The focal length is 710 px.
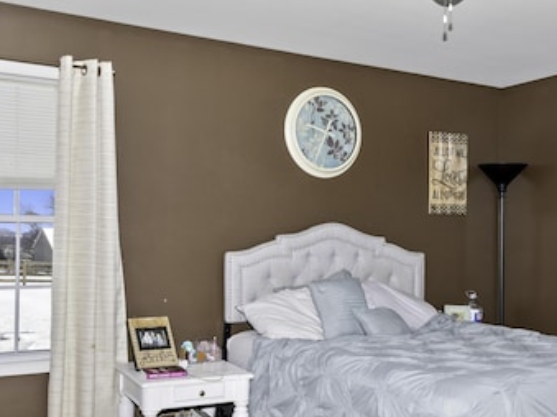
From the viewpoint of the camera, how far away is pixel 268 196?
16.4 feet

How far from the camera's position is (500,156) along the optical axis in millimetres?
6054

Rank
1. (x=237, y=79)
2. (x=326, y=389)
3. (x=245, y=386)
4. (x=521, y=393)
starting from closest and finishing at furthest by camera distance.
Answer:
(x=521, y=393) < (x=326, y=389) < (x=245, y=386) < (x=237, y=79)

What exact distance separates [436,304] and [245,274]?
179 cm

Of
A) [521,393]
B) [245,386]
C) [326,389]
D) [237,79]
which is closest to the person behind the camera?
[521,393]

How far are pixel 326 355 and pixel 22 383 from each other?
6.12ft

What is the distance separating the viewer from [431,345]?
3878 mm

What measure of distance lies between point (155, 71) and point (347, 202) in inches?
66.4

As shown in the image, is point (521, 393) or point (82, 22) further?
point (82, 22)

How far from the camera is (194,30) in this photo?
4642mm

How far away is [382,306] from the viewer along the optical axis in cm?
466

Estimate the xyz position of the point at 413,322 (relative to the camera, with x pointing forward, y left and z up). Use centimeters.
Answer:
(464, -90, -76)

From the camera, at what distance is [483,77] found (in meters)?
5.75

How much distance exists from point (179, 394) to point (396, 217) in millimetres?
2408

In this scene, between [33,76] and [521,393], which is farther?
[33,76]

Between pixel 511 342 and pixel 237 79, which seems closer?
pixel 511 342

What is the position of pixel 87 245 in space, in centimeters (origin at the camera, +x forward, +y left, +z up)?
(417, 109, -22)

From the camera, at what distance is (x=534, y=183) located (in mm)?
5727

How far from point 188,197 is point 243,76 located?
93 cm

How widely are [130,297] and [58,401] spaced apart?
2.46ft

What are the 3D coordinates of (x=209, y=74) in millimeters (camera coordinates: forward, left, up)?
(4813, 452, 886)

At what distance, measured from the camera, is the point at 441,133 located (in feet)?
18.8

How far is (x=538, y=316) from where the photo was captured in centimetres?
562
